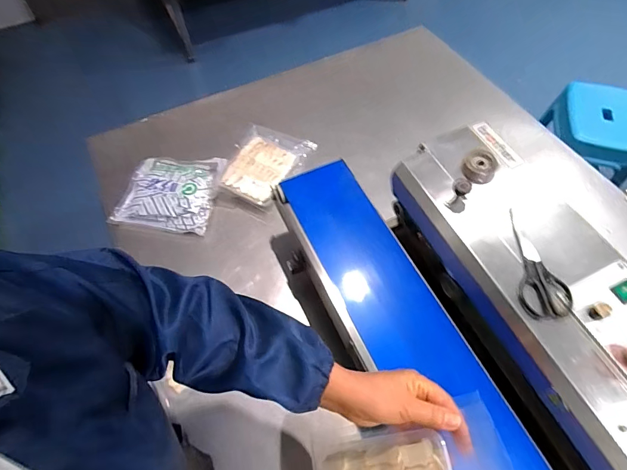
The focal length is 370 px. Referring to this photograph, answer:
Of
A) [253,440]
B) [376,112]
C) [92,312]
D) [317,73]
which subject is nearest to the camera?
[92,312]

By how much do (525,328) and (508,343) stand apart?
0.034 m

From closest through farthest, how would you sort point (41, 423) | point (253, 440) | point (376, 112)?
point (41, 423), point (253, 440), point (376, 112)

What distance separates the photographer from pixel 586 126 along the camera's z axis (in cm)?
127.3

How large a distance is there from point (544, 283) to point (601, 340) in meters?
0.084

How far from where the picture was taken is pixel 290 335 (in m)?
0.392

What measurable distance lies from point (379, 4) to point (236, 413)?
2.485m

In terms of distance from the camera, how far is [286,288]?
0.742 metres

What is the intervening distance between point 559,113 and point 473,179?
1113mm

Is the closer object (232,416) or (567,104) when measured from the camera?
(232,416)

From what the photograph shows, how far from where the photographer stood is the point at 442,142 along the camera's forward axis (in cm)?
59.9

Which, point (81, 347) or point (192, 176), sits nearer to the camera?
point (81, 347)

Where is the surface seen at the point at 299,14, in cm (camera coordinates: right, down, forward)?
(-9.2, -141.7, 236.5)

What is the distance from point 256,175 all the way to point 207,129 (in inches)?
7.77

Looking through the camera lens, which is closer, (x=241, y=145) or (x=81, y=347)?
(x=81, y=347)

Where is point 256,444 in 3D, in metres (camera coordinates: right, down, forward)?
(-0.094, 0.343, 0.606)

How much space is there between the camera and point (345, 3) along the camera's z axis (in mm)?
2267

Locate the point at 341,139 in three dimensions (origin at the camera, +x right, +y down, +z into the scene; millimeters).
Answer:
(70, -238, 921)

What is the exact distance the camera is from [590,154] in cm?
128.1

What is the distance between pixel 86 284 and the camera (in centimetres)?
30.8

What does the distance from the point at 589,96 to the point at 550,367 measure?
1.288m

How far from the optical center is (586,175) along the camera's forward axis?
83.9 cm

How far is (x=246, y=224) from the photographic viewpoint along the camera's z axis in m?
0.813
